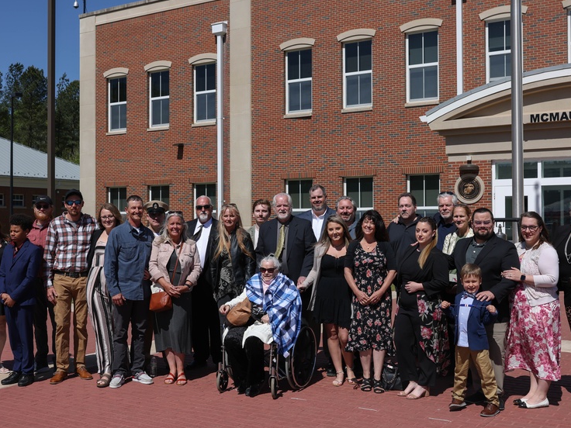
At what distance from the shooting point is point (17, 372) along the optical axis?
803 cm

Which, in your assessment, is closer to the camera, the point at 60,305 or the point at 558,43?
the point at 60,305

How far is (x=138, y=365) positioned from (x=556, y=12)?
14410 mm

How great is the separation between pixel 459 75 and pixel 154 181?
10865mm

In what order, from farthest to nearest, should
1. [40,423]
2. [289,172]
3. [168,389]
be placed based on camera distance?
[289,172], [168,389], [40,423]

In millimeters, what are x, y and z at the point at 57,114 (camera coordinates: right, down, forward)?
(-24431, -10657, 76333)

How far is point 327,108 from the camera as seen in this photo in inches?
817

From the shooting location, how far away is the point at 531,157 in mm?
16582

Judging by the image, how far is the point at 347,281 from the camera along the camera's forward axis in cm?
756

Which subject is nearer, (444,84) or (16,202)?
(444,84)

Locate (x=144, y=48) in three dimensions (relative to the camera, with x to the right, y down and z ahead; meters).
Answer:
(-4.81, -5.65, 24.41)

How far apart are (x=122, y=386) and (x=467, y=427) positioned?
3779 millimetres

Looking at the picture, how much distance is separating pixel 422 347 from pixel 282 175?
1477cm

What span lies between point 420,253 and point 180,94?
58.1 feet

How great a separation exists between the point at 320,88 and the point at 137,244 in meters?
13.8

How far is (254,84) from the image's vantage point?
22.1m

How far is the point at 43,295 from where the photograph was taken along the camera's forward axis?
8589 mm

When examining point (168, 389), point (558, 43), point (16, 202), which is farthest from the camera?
point (16, 202)

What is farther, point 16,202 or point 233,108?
point 16,202

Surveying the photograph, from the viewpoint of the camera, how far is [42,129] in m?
76.2

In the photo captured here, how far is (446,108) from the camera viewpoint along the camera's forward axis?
1732cm

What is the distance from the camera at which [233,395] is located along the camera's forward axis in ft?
24.3

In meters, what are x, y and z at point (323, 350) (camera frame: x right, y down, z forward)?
(0.52, 1.88, 9.78)
